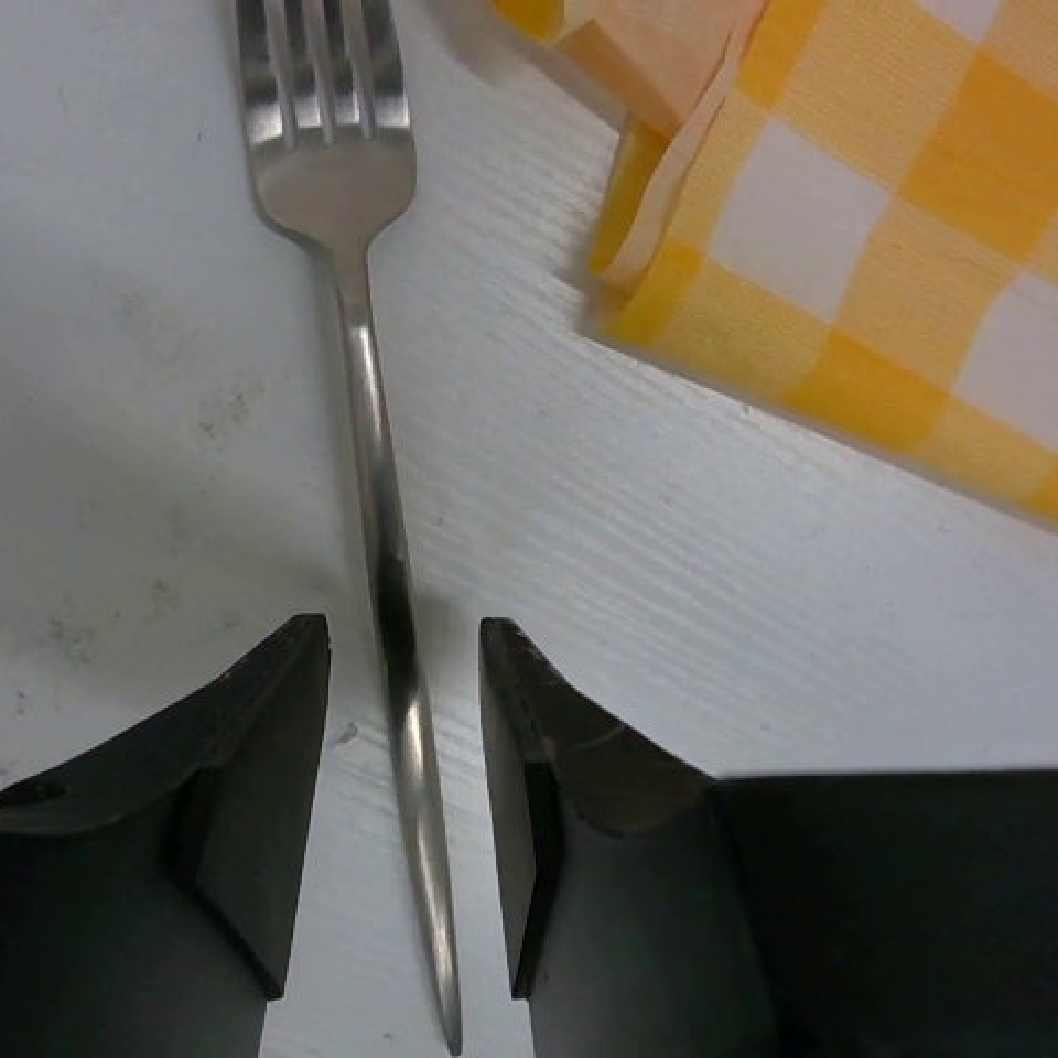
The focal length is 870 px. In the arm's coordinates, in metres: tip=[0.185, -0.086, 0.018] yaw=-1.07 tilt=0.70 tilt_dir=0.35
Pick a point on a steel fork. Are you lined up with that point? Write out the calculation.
Steel fork: at (333, 177)
Spot straight below the gripper: (411, 622)
Error right in the picture: about -0.011 m
Error up in the picture: about 0.076 m
Picture right, in the arm's axes = (cos(yaw), sin(yaw)) = (cos(-1.07), sin(-1.07)) = (0.480, -0.877)
Picture up, in the arm's axes = (-sin(yaw), cos(yaw)) = (0.877, 0.480)
Move = error right * picture right + error up * picture up = -0.011 * (0.480, -0.877) + 0.076 * (0.877, 0.480) = (0.061, 0.046) m
New position = tip + move = (0.185, -0.086) + (0.061, 0.046) = (0.246, -0.040) m
Length of the move = sqrt(0.061^2 + 0.046^2) = 0.076 m
Lined up (within 0.02 m)? 0.076 >= 0.02, so no
